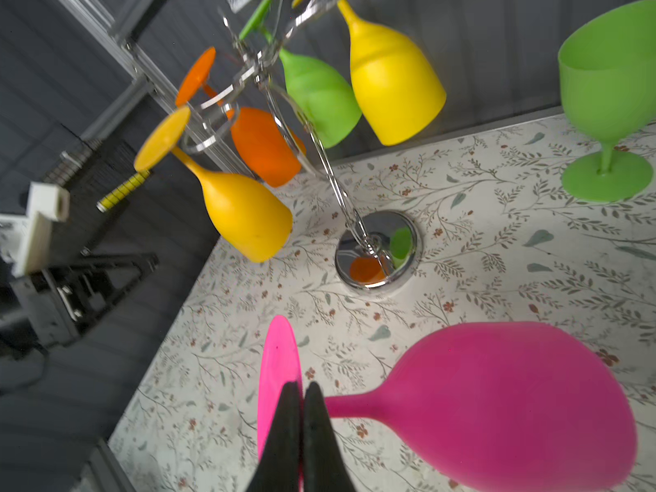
viewer distance to point (359, 404)	4.4 in
deeper of point (270, 292) and point (359, 28)	Point (270, 292)
point (628, 286) distance from viewpoint	12.0 in
distance point (270, 292) to point (268, 368)	17.2 in
relative depth point (370, 355) wrt point (28, 253)	6.4 in
